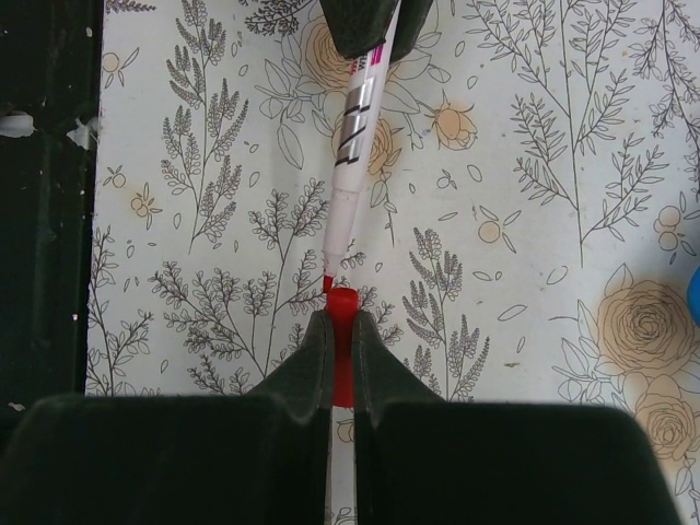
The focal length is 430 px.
Could you estimate how far the marker seen at [357, 137] is from the camera?
about 4.9 inches
Could you estimate how far the red cap seen at [343, 339] is from the camera?
about 5.6 inches
Could you estimate how far the point at [485, 124] is from the camera?
about 7.1 inches
Could you estimate how far the point at [675, 28] is from the camera?
about 7.2 inches
Could you estimate how far the point at [546, 248] is from the camera?
about 7.0 inches
Could you estimate how far the point at [97, 475] is from the camera?
about 1.2 inches
